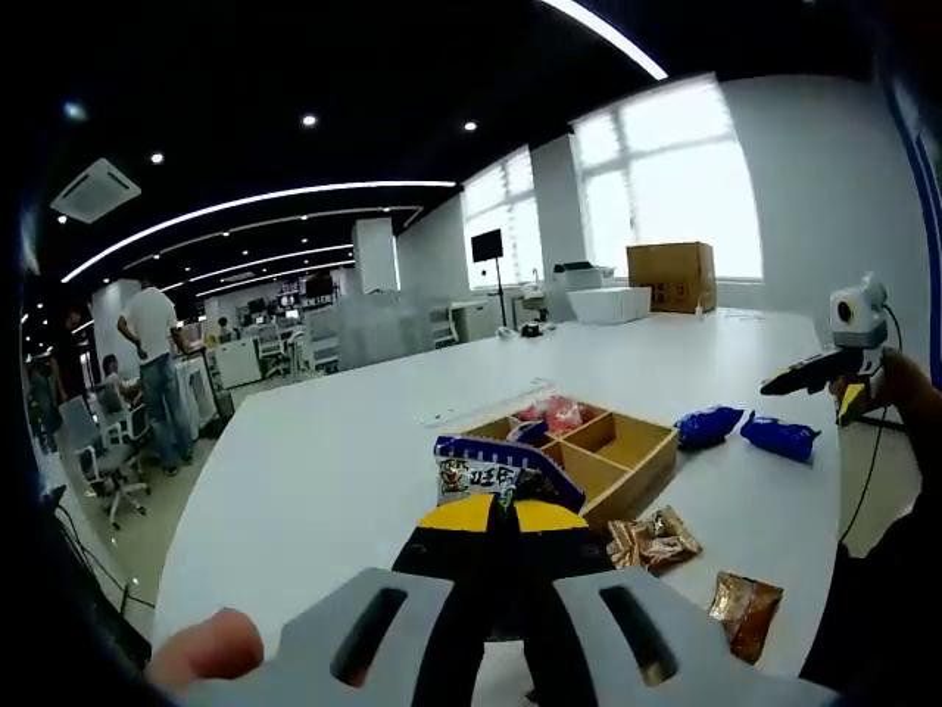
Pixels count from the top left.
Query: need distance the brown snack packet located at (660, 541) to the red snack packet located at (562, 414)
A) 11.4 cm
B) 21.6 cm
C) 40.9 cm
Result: B
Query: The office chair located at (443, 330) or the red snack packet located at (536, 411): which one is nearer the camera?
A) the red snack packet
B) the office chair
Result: A
